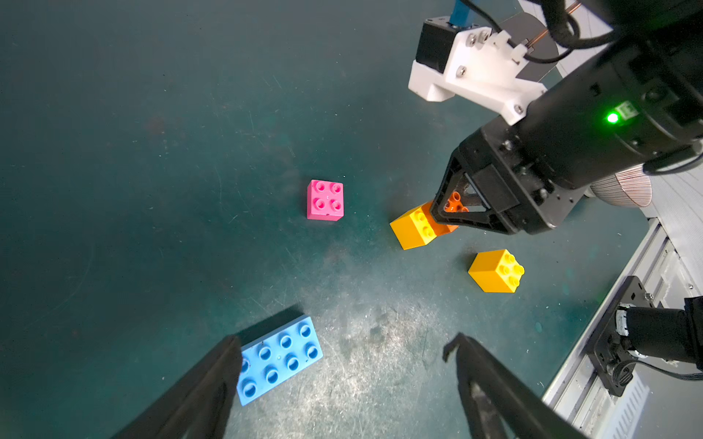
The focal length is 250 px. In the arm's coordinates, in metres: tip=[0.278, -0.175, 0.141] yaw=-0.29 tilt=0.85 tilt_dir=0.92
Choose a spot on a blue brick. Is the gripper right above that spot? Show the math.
Blue brick: pixel (279, 354)
Spot straight below the gripper: (296, 325)
Error right in the image ≈ -0.011 m
Error up in the image ≈ -0.018 m
Image right, in the arm's axes = (cos(yaw), sin(yaw)) = (cos(-0.29), sin(-0.29)) = (0.958, -0.286)
Image up, in the arm's axes = (-sin(yaw), cos(yaw)) = (0.286, 0.958)
Move = error right · image right + error up · image up = -0.011 · (0.958, -0.286) + (-0.018) · (0.286, 0.958) = (-0.016, -0.014) m
Goal = tip + move = (0.278, -0.175) + (-0.016, -0.014) = (0.262, -0.189) m
Length of the move = √((-0.016)² + (-0.014)²) = 0.021 m
Lined up (within 0.02 m)? 0.021 ≥ 0.02, so no
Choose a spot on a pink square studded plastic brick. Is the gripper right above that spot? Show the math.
Pink square studded plastic brick: pixel (326, 192)
Spot straight below the gripper: (296, 325)
Error right in the image ≈ 0.021 m
Error up in the image ≈ 0.105 m
Image right, in the arm's axes = (cos(yaw), sin(yaw)) = (cos(-0.29), sin(-0.29)) = (0.958, -0.286)
Image up, in the arm's axes = (-sin(yaw), cos(yaw)) = (0.286, 0.958)
Move = error right · image right + error up · image up = 0.021 · (0.958, -0.286) + 0.105 · (0.286, 0.958) = (0.050, 0.095) m
Goal = tip + move = (0.278, -0.175) + (0.050, 0.095) = (0.328, -0.080) m
Length of the move = √(0.050² + 0.095²) = 0.107 m
Lined up (within 0.02 m)? 0.107 ≥ 0.02, so no
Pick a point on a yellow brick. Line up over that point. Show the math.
Yellow brick: pixel (496, 271)
Spot straight below the gripper: (296, 325)
Error right in the image ≈ 0.204 m
Error up in the image ≈ 0.042 m
Image right, in the arm's axes = (cos(yaw), sin(yaw)) = (cos(-0.29), sin(-0.29)) = (0.958, -0.286)
Image up, in the arm's axes = (-sin(yaw), cos(yaw)) = (0.286, 0.958)
Move = error right · image right + error up · image up = 0.204 · (0.958, -0.286) + 0.042 · (0.286, 0.958) = (0.207, -0.018) m
Goal = tip + move = (0.278, -0.175) + (0.207, -0.018) = (0.485, -0.193) m
Length of the move = √(0.207² + (-0.018)²) = 0.208 m
Already lined up (within 0.02 m)? 0.208 ≥ 0.02, so no
